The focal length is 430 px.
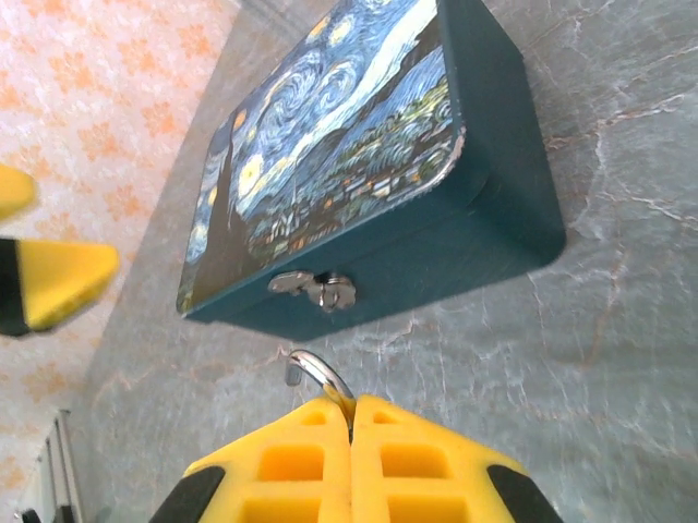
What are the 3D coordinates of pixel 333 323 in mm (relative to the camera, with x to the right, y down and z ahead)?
(-10, 34, 221)

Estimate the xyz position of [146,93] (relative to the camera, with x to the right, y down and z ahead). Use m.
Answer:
(-0.317, -0.253, 0.648)

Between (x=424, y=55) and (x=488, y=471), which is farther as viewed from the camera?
(x=424, y=55)

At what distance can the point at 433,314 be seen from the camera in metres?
0.192

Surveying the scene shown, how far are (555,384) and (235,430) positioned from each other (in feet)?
0.685

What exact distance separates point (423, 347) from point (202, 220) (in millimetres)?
135

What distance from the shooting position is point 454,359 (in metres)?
0.177

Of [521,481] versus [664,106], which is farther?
[664,106]

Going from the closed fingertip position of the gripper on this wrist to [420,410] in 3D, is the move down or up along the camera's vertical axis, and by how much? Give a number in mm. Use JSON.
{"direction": "down", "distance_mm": 29}

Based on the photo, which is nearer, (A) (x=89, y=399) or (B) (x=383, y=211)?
(B) (x=383, y=211)

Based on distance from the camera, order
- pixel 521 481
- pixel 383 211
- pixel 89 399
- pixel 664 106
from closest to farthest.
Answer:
pixel 521 481 → pixel 383 211 → pixel 664 106 → pixel 89 399

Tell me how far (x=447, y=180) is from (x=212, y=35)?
0.722 m

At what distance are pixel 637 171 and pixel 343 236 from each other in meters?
0.106

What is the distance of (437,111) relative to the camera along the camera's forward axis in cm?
12.2

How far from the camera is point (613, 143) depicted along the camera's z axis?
6.22 inches

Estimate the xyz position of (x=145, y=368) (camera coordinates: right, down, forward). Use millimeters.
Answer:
(-212, 113, 432)

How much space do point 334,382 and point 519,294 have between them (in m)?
0.105

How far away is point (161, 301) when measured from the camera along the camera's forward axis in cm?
46.5

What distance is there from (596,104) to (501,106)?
0.052 meters

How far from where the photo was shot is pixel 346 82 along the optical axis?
166 millimetres

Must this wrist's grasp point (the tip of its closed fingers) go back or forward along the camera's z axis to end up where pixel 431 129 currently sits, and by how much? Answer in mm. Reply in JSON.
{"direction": "forward", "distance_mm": 28}

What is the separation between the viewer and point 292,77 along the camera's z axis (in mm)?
205

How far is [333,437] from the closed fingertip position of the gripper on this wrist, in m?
0.021

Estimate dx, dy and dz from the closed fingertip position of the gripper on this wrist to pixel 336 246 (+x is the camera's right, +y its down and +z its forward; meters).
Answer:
(-0.006, -0.039, 0.050)

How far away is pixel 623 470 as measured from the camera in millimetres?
123

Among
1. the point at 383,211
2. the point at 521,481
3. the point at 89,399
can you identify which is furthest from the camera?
the point at 89,399

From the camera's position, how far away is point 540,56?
0.197 m
